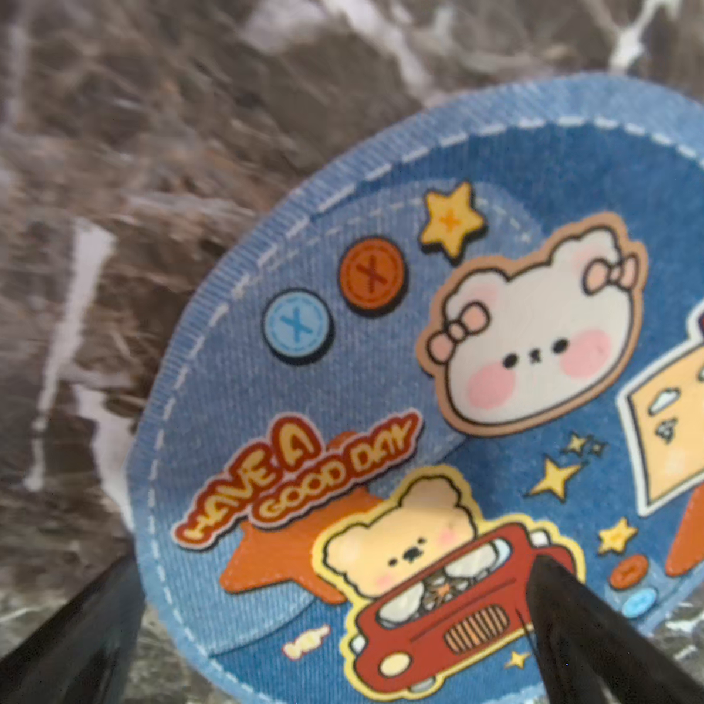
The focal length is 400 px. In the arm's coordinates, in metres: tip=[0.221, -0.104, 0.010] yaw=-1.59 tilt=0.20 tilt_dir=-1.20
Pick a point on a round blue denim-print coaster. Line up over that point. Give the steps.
Round blue denim-print coaster: pixel (484, 365)
Spot straight below the gripper: (334, 566)
Offset right in the picture ~ 0.033 m
Offset up in the picture ~ 0.048 m
Picture right, in the arm's axes = (cos(yaw), sin(yaw)) = (cos(-1.59), sin(-1.59)) = (-0.019, -1.000)
Picture up, in the arm's axes = (-sin(yaw), cos(yaw)) = (1.000, -0.019)
Move = offset right * picture right + offset up * picture up = 0.033 * (-0.019, -1.000) + 0.048 * (1.000, -0.019) = (0.047, -0.034) m
New position = tip + move = (0.221, -0.104) + (0.047, -0.034) = (0.268, -0.138) m
Length of the move = sqrt(0.047**2 + (-0.034)**2) = 0.058 m
Lined up before moving (within 0.02 m)? 0.058 >= 0.02, so no
